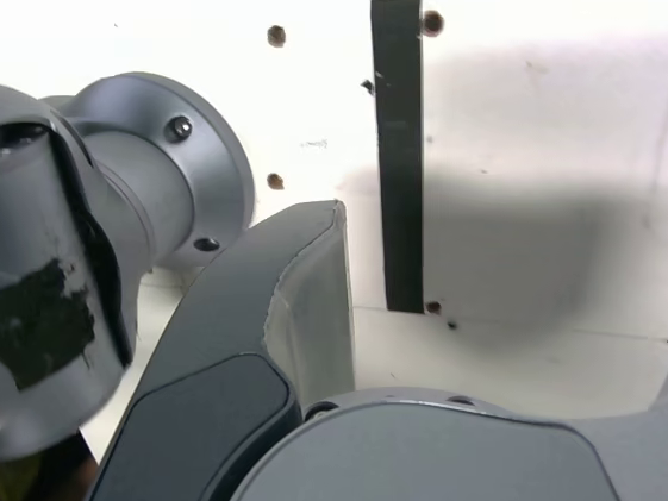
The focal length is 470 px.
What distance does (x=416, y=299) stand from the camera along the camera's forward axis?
0.244 m

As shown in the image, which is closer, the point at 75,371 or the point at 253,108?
the point at 75,371

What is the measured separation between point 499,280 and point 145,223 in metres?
0.164

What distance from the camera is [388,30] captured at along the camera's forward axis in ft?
0.596

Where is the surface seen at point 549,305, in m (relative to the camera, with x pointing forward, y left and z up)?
(0.224, -0.105, -0.027)

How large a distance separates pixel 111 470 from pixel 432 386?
0.234 m

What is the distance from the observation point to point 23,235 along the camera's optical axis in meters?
0.141

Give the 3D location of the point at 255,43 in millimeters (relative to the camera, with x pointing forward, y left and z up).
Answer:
(199, 34, 89)

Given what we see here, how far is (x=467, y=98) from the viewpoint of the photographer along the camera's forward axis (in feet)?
0.613

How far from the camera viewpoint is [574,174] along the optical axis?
0.624ft

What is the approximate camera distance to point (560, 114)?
0.591ft

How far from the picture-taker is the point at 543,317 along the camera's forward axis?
0.228m

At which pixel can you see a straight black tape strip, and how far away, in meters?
[398, 152], 0.206 meters

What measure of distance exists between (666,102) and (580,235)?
60 millimetres

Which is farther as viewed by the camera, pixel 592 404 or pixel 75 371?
pixel 592 404

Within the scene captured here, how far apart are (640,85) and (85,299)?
217 millimetres

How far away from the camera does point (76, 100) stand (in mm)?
219

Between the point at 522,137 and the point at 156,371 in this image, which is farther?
the point at 522,137
